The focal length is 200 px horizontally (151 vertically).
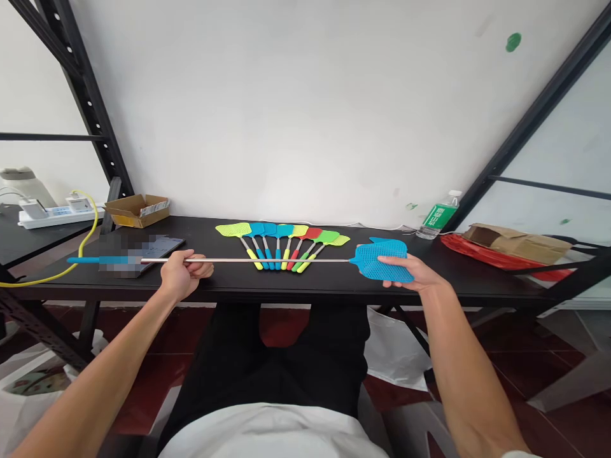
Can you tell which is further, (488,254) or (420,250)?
(420,250)

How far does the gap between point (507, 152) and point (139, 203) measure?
114.4 cm

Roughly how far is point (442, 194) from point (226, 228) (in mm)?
768

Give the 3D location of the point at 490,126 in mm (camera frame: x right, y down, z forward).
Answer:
(525, -387, 615)

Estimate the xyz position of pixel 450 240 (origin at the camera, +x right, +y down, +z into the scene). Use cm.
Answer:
(48.3, 5.2, 71.1)

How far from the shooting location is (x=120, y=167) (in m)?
0.56

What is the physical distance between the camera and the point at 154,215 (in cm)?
59.3

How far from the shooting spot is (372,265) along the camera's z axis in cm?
38.8

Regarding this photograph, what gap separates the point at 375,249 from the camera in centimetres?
40.7

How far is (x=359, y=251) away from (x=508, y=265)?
1.652 ft

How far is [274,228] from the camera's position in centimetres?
65.9

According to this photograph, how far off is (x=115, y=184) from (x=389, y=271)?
30.78 inches

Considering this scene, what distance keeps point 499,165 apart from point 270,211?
2.466 ft

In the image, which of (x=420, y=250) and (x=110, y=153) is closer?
(x=110, y=153)

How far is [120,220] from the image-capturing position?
1.779ft

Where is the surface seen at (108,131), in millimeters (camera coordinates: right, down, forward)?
(-511, -334, 495)

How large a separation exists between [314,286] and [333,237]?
0.26 metres

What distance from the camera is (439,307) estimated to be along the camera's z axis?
0.36m

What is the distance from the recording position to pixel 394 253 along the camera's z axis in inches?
15.80

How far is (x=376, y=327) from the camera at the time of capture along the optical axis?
1.13 metres
